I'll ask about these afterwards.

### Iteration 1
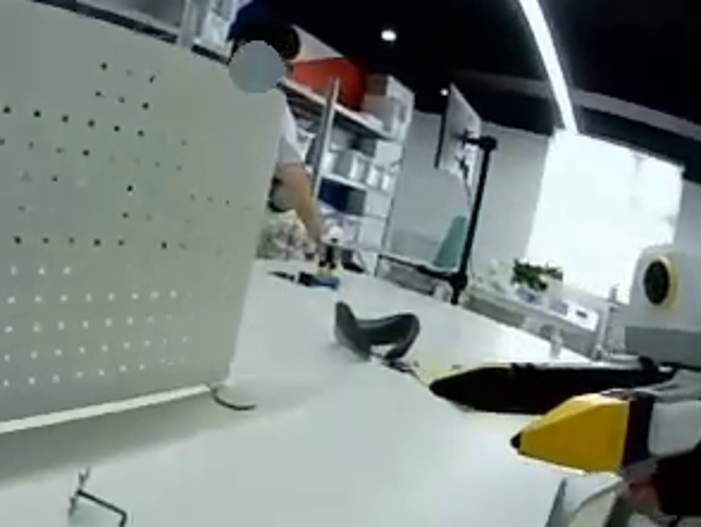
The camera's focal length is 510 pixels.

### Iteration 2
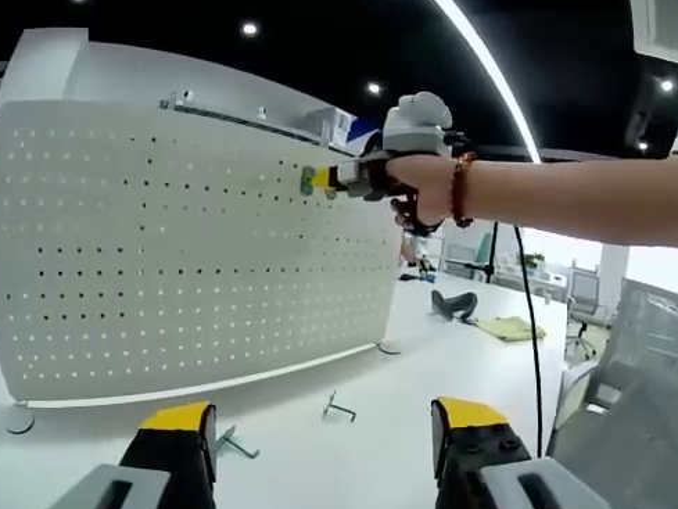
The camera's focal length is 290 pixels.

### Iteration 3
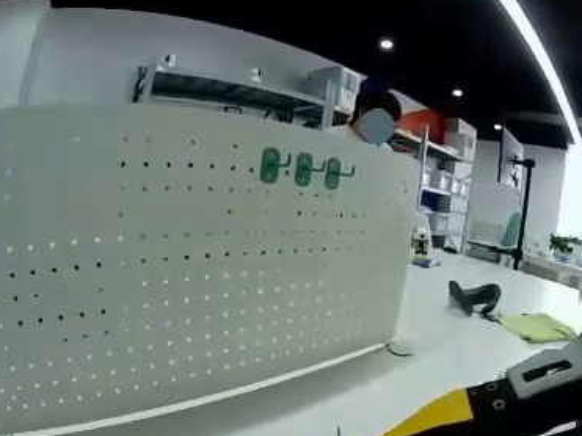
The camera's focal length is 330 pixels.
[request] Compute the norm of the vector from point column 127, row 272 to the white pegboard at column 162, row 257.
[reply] approx. 4.3cm
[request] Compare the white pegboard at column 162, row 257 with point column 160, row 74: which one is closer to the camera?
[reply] the white pegboard at column 162, row 257
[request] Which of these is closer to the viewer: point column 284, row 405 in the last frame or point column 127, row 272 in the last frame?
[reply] point column 127, row 272 in the last frame
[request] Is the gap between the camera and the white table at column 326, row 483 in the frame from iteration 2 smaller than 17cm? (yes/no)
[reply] no
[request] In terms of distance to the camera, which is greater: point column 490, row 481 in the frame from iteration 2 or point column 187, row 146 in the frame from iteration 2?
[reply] point column 187, row 146 in the frame from iteration 2
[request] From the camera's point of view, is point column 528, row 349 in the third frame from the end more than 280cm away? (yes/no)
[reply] no
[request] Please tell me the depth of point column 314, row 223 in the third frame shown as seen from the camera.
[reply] approx. 46.8cm
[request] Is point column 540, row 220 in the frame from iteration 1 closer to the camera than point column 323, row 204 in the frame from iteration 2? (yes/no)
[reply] no
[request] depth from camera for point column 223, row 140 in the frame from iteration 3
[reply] approx. 37.6cm
